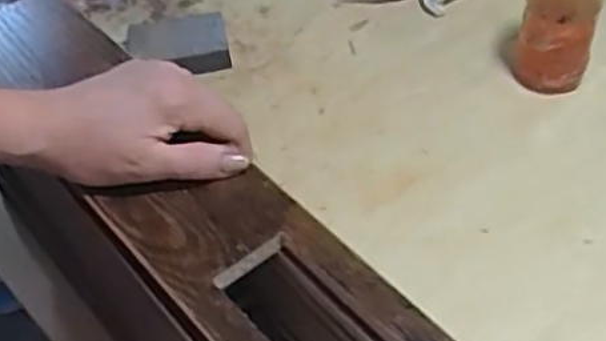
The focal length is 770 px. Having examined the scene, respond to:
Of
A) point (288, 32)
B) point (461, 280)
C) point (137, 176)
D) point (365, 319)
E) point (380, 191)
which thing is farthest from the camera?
point (288, 32)

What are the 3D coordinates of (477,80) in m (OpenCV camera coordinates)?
(0.170, -0.088, 0.735)

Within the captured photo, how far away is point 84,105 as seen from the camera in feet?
1.484

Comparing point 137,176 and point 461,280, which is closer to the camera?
point 137,176

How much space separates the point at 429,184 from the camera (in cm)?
65.4

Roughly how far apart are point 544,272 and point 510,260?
28mm

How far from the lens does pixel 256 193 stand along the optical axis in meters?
0.441

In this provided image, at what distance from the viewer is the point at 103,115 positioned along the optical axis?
44.3 centimetres

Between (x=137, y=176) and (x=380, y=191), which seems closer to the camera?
(x=137, y=176)

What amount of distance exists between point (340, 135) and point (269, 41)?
157mm

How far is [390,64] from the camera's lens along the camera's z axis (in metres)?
0.773

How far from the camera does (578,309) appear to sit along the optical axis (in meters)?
0.562

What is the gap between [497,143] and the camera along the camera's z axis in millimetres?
669

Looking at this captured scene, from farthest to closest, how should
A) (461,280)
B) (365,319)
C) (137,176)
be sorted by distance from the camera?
(461,280)
(137,176)
(365,319)

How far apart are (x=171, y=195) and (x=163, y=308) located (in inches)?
2.64

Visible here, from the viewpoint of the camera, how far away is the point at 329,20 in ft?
2.719

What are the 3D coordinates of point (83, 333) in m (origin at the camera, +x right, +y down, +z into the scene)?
(-0.162, 0.122, 0.606)

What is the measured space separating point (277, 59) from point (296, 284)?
1.295 feet

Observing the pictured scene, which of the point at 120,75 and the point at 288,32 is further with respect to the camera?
the point at 288,32

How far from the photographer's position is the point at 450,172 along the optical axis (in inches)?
25.90

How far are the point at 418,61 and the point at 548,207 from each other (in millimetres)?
216

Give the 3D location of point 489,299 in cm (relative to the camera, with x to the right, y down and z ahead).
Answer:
(14.2, 9.8, 57.6)

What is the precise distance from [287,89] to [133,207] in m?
0.337
